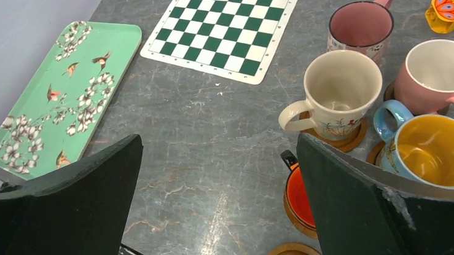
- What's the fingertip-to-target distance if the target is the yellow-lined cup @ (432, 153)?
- 37.9 centimetres
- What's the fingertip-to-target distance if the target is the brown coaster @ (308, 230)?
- 32.2 centimetres
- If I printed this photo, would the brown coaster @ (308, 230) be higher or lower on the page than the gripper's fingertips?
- lower
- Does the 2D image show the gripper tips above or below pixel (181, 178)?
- above
